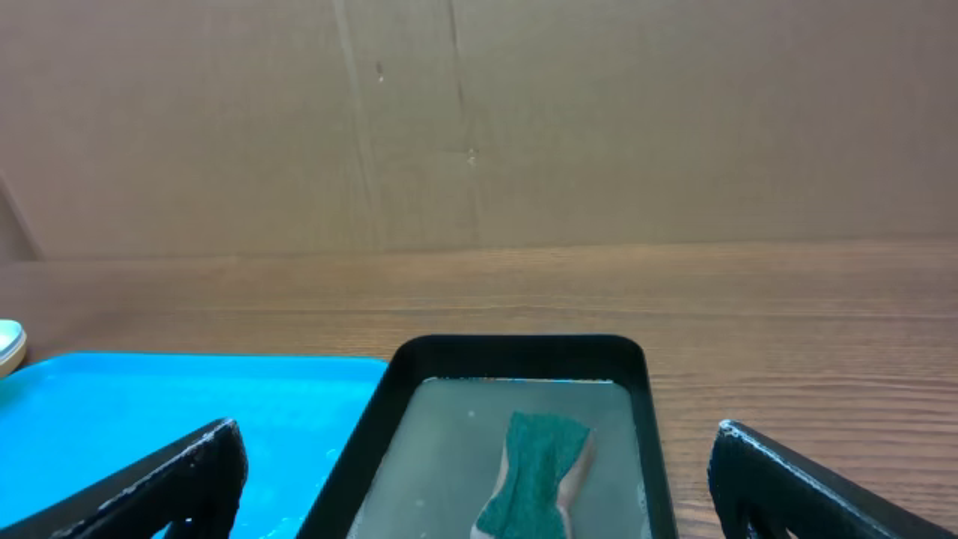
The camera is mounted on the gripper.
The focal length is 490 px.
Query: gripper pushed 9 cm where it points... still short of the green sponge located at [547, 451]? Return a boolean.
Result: true
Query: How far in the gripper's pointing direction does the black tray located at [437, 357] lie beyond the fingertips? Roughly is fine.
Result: approx. 26 cm
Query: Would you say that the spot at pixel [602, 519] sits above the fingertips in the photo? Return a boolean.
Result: false
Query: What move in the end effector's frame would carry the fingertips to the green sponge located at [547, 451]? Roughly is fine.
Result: right by 4 cm / down by 15 cm / forward by 15 cm
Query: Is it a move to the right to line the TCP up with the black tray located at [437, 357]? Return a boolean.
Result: false
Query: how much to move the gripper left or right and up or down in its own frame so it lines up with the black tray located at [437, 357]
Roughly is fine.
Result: left by 3 cm / down by 16 cm
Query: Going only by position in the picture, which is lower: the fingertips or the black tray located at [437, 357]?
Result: the fingertips
